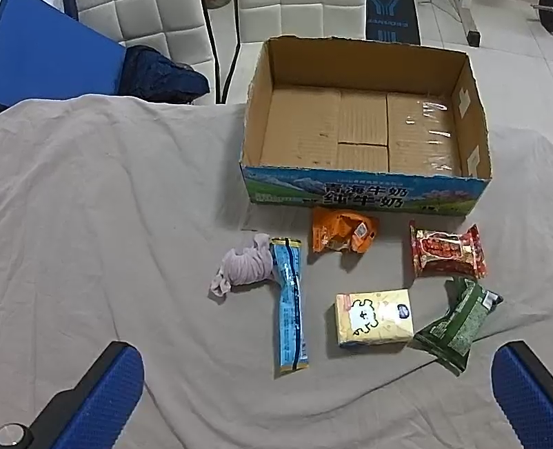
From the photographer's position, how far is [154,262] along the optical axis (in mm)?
593

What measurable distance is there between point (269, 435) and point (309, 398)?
0.224 feet

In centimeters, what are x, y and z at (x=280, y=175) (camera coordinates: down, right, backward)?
(-6.2, 0.5, -53.4)

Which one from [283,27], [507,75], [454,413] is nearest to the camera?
[454,413]

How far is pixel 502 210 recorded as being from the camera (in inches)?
22.53

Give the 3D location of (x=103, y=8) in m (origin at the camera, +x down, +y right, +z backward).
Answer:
(-0.544, -0.454, -0.921)

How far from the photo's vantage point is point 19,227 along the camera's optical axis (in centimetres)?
63.4

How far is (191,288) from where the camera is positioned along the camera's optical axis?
567 millimetres

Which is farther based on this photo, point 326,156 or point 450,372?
point 326,156

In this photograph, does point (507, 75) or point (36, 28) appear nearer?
point (36, 28)

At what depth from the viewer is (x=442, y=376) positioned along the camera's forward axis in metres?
0.482

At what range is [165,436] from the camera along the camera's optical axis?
1.581 feet

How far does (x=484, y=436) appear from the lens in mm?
436

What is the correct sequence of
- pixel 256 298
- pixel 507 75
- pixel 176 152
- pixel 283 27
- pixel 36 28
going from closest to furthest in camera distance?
pixel 256 298 → pixel 176 152 → pixel 36 28 → pixel 283 27 → pixel 507 75

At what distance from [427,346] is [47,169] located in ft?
2.211

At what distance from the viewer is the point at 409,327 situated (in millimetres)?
484

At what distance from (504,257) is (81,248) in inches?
24.83

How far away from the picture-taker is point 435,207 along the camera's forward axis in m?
0.560

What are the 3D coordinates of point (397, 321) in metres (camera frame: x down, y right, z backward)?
(0.117, 0.145, -0.489)

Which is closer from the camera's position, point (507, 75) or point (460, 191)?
point (460, 191)

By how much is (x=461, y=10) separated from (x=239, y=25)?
4.481 ft

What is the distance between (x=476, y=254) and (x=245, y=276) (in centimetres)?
31.5

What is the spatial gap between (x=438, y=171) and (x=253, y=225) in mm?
292
